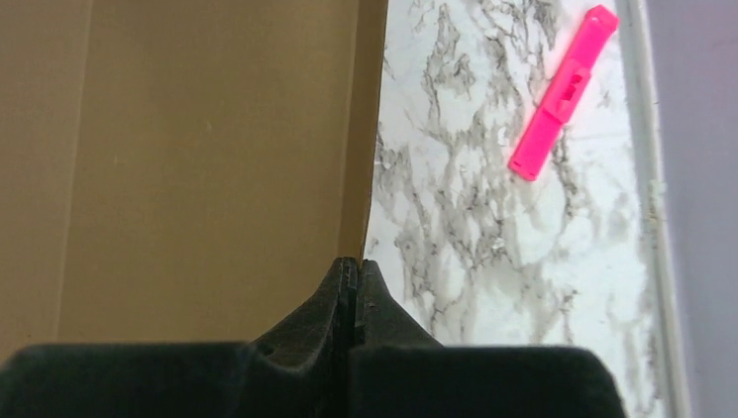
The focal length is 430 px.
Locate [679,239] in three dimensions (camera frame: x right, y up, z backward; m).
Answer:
(0.282, -0.028, -0.383)

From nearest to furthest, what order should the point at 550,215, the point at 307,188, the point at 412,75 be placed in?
the point at 307,188
the point at 412,75
the point at 550,215

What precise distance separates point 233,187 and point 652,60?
38.7 centimetres

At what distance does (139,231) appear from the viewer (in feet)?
0.721

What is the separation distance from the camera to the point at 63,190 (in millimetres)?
224

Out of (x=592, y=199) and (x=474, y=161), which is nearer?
(x=474, y=161)

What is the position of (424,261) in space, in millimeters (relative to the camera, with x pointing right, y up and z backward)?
(42, -40, -328)

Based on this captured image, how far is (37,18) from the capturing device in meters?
0.220

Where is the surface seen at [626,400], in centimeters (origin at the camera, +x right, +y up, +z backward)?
(22.8, -16.9, -37.1)

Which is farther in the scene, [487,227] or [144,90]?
[487,227]

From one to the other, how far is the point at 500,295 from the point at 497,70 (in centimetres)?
18.1

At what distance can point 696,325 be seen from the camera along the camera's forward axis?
1.244 feet

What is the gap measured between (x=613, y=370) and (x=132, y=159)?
1.320 ft

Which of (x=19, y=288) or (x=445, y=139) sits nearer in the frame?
(x=19, y=288)

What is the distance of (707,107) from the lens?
34.5 centimetres

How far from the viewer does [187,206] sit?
0.715 ft

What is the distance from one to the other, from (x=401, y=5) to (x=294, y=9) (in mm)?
144

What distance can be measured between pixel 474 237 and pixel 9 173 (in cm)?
29.5

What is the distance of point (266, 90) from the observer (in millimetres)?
213

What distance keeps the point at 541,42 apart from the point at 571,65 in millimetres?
32

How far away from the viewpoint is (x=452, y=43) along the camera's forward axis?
33.6 centimetres

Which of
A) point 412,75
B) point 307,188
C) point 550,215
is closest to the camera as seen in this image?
point 307,188

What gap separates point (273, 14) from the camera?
0.694ft
